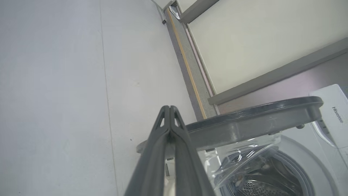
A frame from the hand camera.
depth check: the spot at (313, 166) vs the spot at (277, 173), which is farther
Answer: The spot at (277, 173).
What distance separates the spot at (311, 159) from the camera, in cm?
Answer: 41.4 cm.
